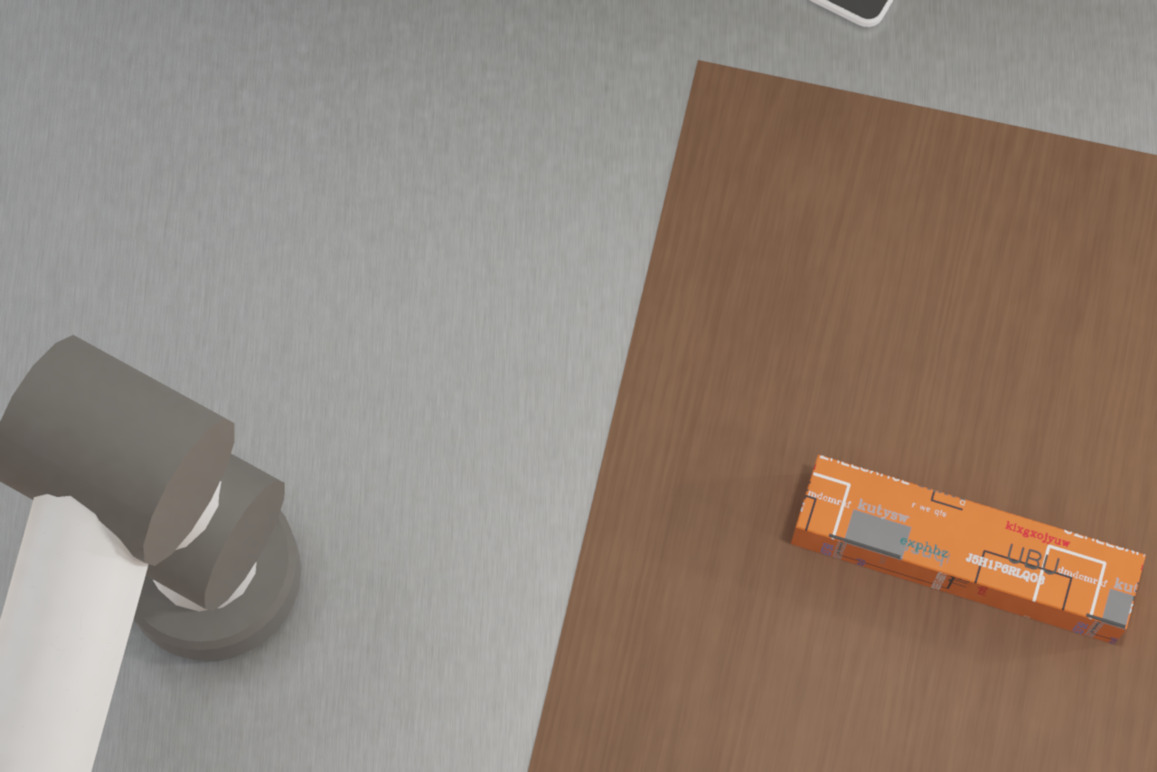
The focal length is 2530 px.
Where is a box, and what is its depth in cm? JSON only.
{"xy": [969, 550], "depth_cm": 146.6}
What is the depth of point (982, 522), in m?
1.471
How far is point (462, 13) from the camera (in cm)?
162.4
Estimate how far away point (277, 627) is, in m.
1.483
